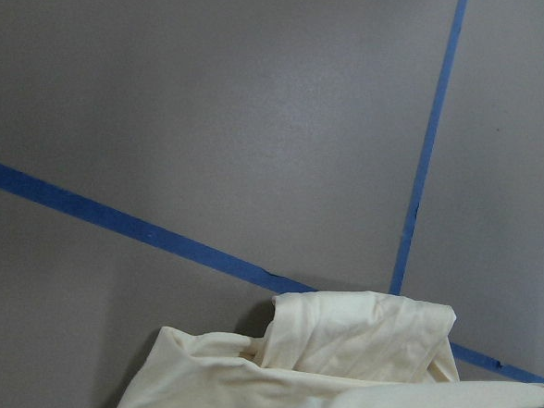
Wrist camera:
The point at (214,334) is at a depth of 0.219m.
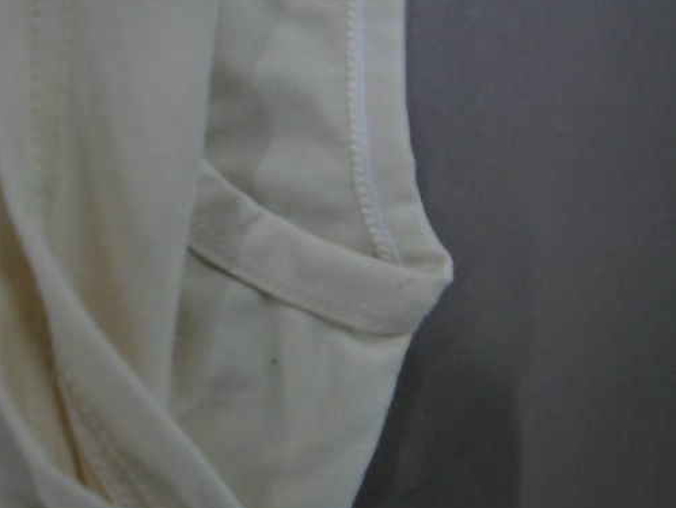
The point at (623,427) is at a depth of 0.179m.
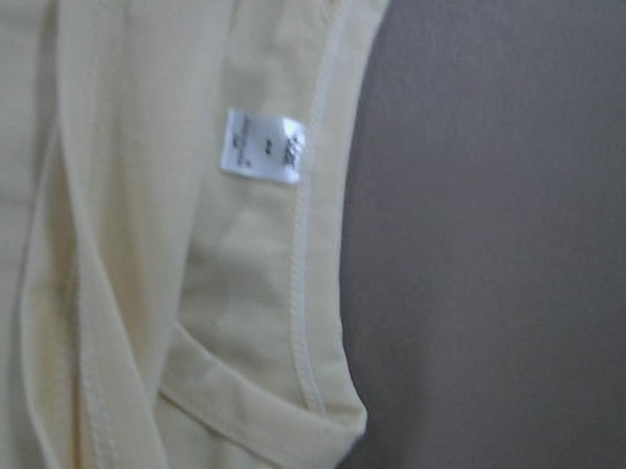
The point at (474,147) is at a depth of 0.228m.
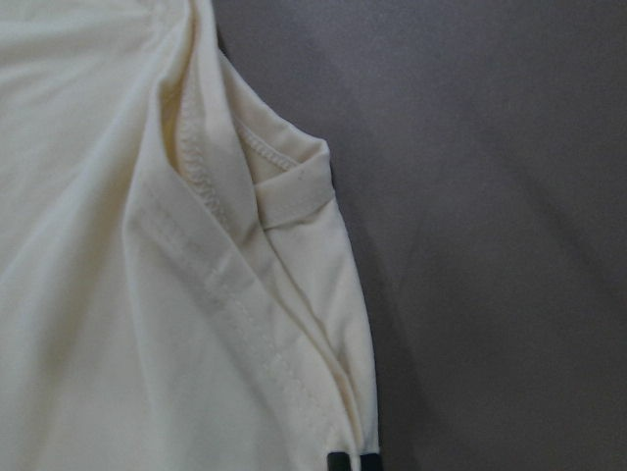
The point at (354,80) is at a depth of 0.174m.
